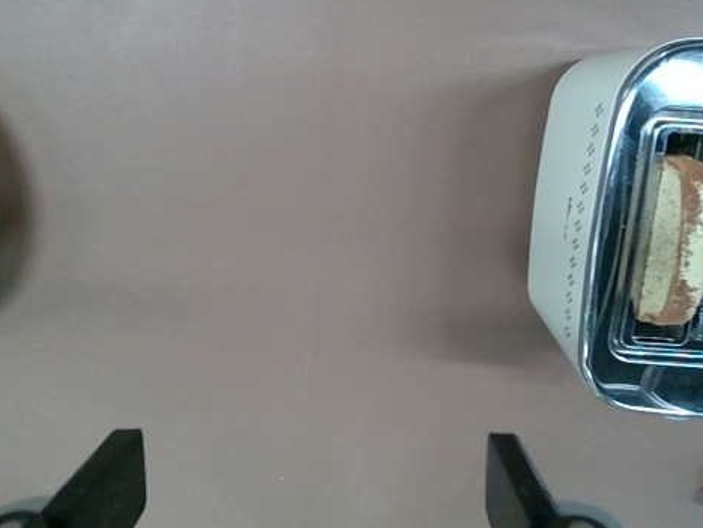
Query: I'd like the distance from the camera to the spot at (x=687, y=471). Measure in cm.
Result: 61 centimetres.
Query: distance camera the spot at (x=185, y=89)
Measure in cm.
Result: 53 centimetres from the camera.
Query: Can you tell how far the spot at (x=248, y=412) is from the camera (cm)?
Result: Approximately 62 centimetres.
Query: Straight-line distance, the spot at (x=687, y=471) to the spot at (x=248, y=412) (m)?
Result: Looks like 0.47 metres.
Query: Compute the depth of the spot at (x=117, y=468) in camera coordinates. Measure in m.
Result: Estimated at 0.14 metres.
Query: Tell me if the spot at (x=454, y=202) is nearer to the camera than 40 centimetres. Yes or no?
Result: no
